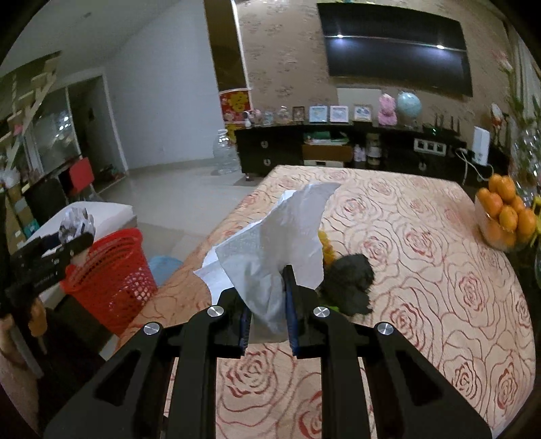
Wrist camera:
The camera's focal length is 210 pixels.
In the comparison between the rose-patterned tablecloth near [423, 270] and the surface at [301, 113], the closer to the camera is the rose-patterned tablecloth near [423, 270].
The range offset of the surface at [139, 144] beyond the surface at [224, 392] is 2.5 m.
Measured from the camera, the surface at [194, 210] is 1.4 m away.
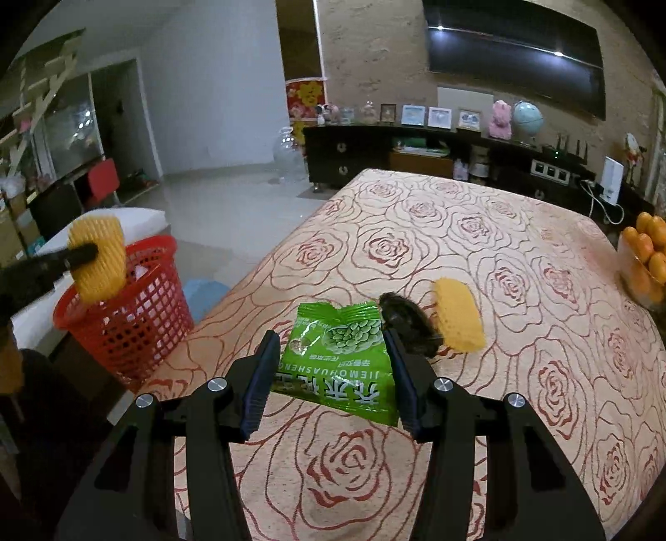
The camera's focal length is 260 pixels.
In the comparison between the surface at [357, 203] and the surface at [217, 327], the closer to the camera is the surface at [217, 327].
The range offset of the surface at [291, 275] beyond the green snack packet near [341, 357] is 0.2 m.
Measured from the camera, the basket near [124, 316] is 0.2 m away.
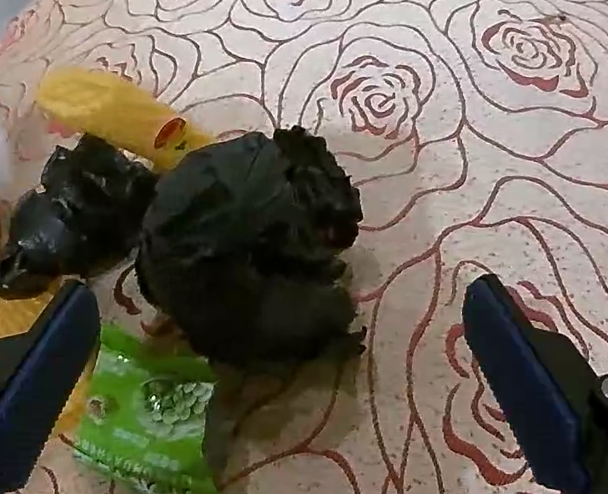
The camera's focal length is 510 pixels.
In the comparison between the green snack wrapper near [144, 419] and the surface at [369, 119], the closer to the camera is the green snack wrapper near [144, 419].
The range offset of the surface at [228, 87] beyond the surface at [218, 398] is 0.1 m.
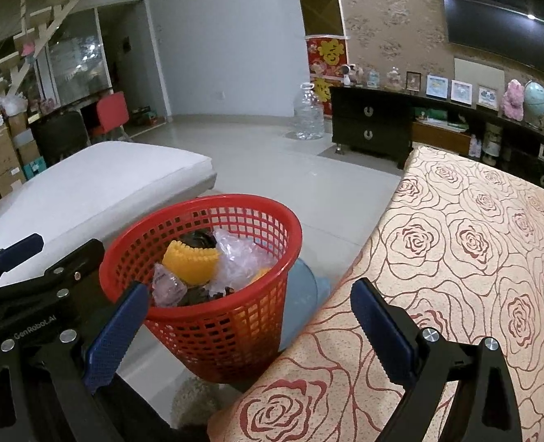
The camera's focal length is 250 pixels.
In the comparison between the surface at [341, 369] and the surface at [295, 40], the closer to the camera is the surface at [341, 369].
